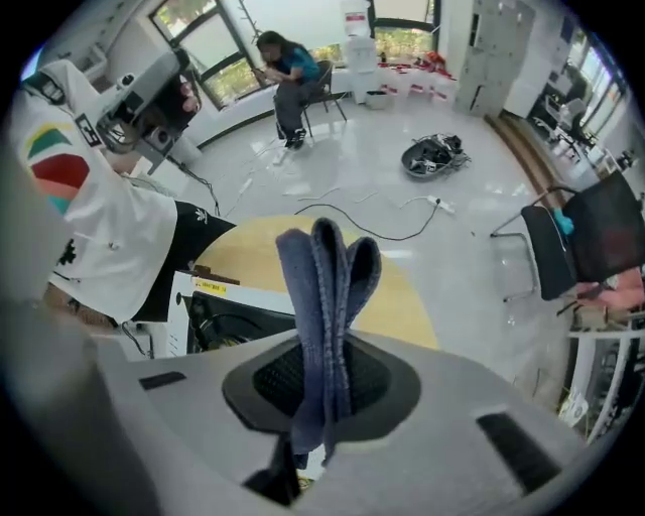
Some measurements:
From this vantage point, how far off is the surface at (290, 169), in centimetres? 134.9 centimeters, roughly.
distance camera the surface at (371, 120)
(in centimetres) Its depth is about 134.0 centimeters.
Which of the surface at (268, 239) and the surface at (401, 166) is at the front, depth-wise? Pretty sure it's the surface at (268, 239).
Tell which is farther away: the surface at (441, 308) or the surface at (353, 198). The farther one is the surface at (353, 198).
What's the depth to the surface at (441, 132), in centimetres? About 109.9 centimeters.
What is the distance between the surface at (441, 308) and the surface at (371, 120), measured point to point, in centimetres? I'd say 193.7 centimeters.
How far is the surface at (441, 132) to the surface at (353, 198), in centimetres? It's about 133.8 centimeters.
